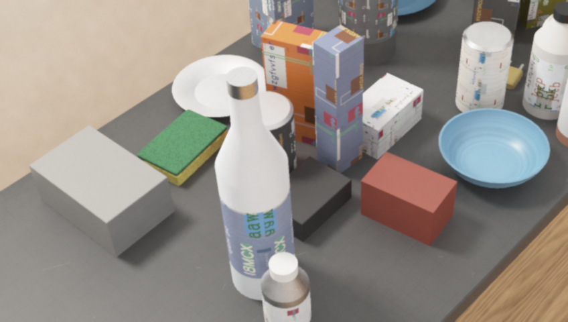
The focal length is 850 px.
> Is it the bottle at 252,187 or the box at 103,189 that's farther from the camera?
box
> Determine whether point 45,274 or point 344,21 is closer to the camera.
point 45,274
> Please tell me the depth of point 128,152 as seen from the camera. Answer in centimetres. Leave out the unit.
109.1
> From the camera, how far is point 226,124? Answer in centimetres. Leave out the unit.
121.5
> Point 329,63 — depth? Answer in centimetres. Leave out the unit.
101.0
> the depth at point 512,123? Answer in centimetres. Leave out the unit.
114.5
